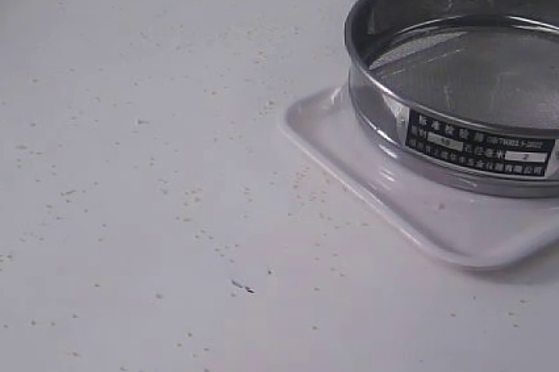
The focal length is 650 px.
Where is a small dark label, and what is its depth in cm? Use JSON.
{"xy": [455, 145], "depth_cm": 33.9}
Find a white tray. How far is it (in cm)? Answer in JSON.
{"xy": [467, 230], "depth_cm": 34.2}
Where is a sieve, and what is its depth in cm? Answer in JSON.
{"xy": [503, 87], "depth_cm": 42.7}
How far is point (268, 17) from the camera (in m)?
0.539
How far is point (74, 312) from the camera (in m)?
0.309
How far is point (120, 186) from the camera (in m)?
0.383
